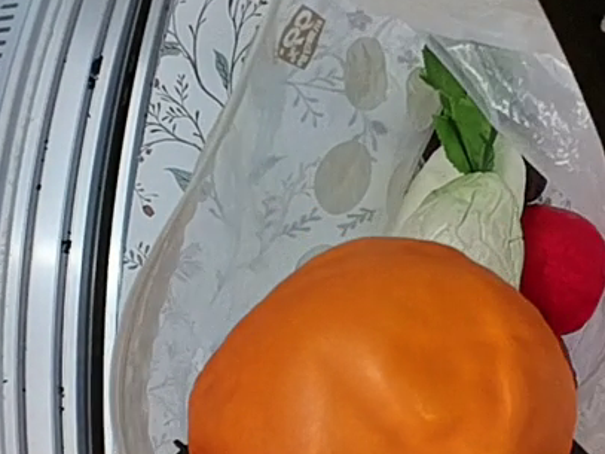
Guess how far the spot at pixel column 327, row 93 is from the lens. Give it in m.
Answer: 0.320 metres
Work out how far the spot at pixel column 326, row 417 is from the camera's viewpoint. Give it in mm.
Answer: 66 millimetres
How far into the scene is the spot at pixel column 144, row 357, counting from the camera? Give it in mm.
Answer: 298 millimetres
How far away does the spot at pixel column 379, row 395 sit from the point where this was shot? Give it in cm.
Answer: 6.6 centimetres
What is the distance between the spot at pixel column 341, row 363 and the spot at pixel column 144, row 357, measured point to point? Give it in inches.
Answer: 10.2 inches
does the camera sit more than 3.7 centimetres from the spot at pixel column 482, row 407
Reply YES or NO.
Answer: YES
